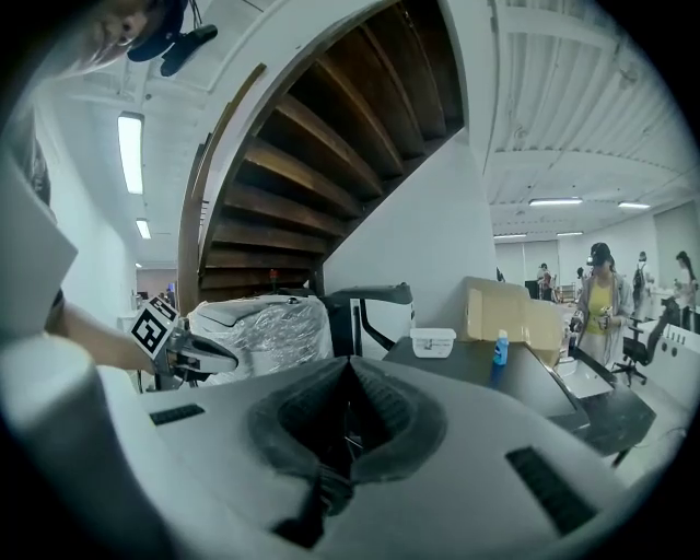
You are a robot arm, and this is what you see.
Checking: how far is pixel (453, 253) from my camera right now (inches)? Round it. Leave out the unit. 49
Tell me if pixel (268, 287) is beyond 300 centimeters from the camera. no
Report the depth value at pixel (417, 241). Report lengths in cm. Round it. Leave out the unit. 138
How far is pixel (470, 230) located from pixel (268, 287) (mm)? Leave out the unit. 2027
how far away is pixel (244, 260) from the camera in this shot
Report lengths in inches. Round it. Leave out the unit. 49
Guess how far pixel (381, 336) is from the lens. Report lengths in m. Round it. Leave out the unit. 1.03
